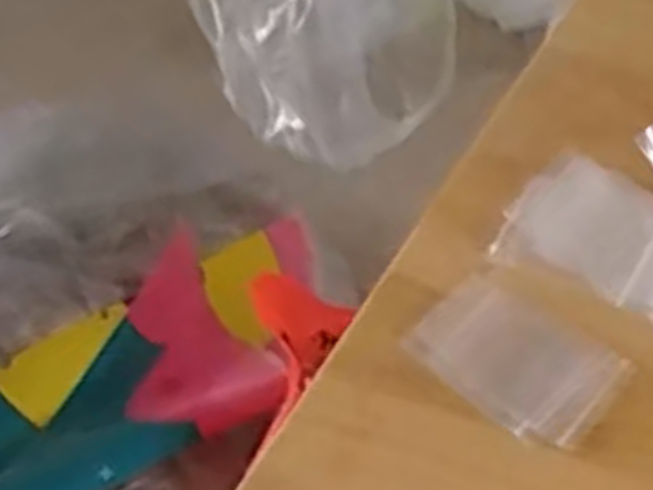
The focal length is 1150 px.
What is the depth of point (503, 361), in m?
0.64
